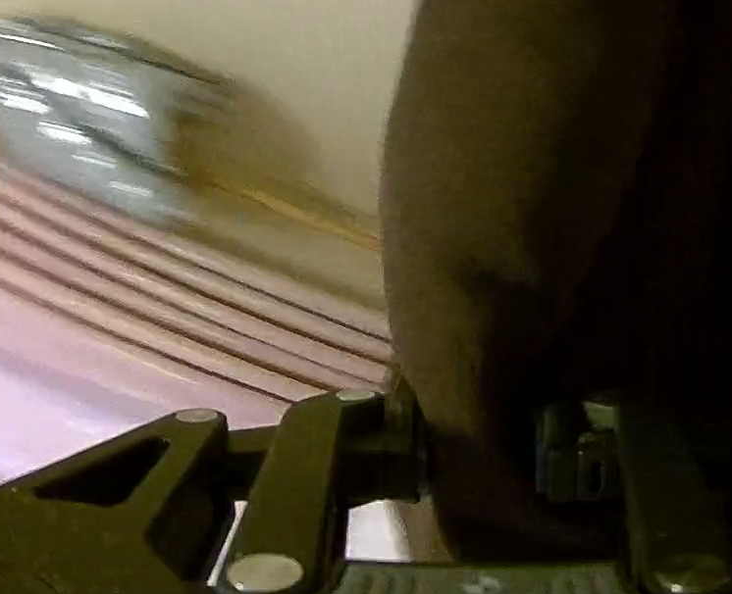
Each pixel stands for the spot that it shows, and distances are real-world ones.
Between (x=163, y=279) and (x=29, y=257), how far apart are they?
0.357 metres

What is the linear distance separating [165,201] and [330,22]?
0.584 meters

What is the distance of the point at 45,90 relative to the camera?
1.645 metres

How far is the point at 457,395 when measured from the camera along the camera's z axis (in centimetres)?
11.0

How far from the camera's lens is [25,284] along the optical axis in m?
1.691

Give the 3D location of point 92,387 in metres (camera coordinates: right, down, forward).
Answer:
(-0.658, 0.225, 1.665)

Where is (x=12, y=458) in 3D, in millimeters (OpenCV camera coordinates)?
(-821, 381, 1519)

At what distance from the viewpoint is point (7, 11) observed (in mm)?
1751

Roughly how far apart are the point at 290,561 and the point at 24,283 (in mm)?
1837

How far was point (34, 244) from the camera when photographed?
174.2cm

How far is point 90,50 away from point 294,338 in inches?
35.34

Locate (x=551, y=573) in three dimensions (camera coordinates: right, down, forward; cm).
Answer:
(1.7, 2.7, 6.7)

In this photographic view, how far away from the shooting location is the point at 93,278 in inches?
69.42

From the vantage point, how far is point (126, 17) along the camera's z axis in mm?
1721

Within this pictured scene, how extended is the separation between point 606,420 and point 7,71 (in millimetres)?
1905

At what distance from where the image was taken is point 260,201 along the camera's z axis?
206.8cm

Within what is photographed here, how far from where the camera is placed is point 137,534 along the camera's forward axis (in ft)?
0.230
